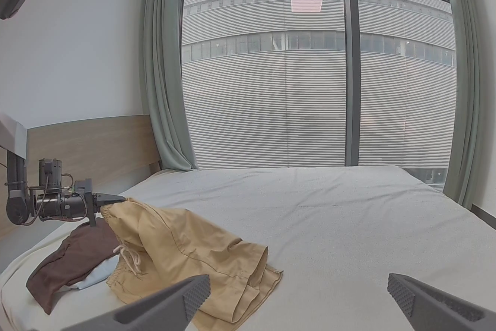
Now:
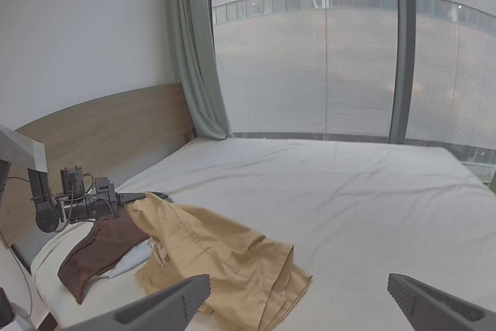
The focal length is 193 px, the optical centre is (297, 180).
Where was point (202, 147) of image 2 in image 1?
[169, 177]
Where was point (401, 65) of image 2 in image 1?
[350, 97]
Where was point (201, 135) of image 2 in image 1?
[167, 167]
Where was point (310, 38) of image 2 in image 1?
[269, 76]
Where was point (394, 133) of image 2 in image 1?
[348, 161]
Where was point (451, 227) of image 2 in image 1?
[405, 222]
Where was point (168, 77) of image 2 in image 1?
[137, 109]
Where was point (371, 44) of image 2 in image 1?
[323, 80]
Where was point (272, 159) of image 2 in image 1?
[237, 185]
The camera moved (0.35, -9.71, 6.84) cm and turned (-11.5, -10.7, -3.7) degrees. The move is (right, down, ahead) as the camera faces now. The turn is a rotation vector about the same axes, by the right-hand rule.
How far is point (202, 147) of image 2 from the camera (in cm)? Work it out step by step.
Match in image 1: (169, 177)
Lens distortion: too large to triangulate
Depth ≈ 127.7 cm
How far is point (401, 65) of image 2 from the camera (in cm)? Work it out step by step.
Match in image 1: (350, 97)
Lens distortion: too large to triangulate
Depth ≈ 105.7 cm
